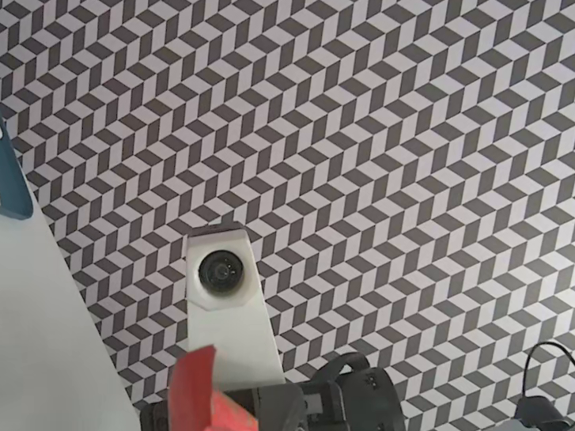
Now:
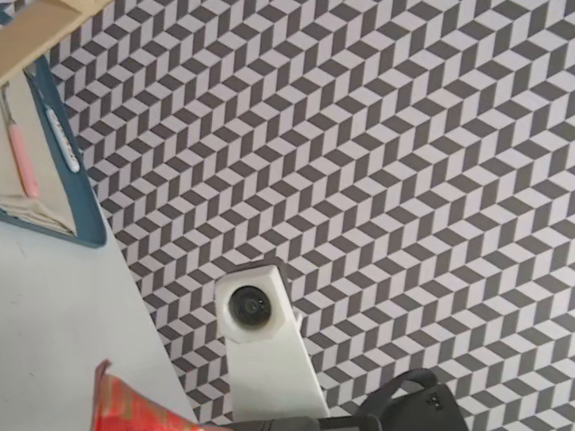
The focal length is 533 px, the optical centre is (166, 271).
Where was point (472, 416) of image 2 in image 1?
[394, 385]
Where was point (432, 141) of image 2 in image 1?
[357, 120]
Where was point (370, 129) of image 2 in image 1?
[300, 106]
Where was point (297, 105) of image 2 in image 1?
[229, 80]
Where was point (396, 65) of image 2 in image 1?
[324, 44]
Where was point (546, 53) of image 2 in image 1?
[461, 39]
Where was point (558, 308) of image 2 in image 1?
[469, 282]
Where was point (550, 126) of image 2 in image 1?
[464, 109]
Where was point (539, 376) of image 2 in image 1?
[452, 346]
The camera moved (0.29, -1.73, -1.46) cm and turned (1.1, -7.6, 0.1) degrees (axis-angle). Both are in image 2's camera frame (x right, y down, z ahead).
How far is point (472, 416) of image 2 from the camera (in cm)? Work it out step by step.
Same point in image 1: (394, 385)
Lens distortion: small, but non-square pixels can throw off triangulation
Depth by eye ≈ 70.5 cm
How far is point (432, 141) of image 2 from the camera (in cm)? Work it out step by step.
Same point in image 1: (357, 120)
Lens distortion: small, but non-square pixels can throw off triangulation
Depth by eye ≈ 68.0 cm
